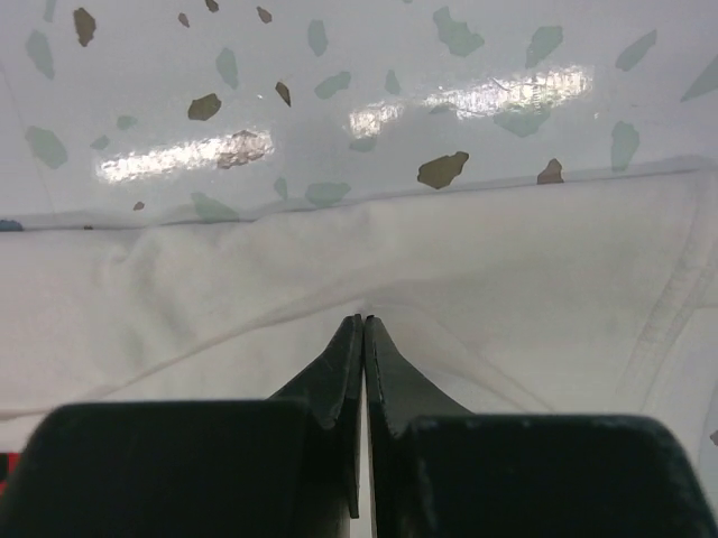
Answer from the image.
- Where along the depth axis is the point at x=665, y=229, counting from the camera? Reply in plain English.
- The estimated depth of the point at x=665, y=229 from the camera is 160 millimeters.
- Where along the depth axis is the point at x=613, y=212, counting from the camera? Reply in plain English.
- The estimated depth of the point at x=613, y=212 from the camera is 159 millimeters.
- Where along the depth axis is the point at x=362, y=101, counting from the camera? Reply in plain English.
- The estimated depth of the point at x=362, y=101 from the camera is 159 millimeters.
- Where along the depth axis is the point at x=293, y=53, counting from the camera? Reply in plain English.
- The estimated depth of the point at x=293, y=53 from the camera is 157 millimeters.
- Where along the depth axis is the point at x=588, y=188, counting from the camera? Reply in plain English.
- The estimated depth of the point at x=588, y=188 from the camera is 158 millimeters.
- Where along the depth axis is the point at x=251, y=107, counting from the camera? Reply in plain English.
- The estimated depth of the point at x=251, y=107 from the camera is 164 millimeters.
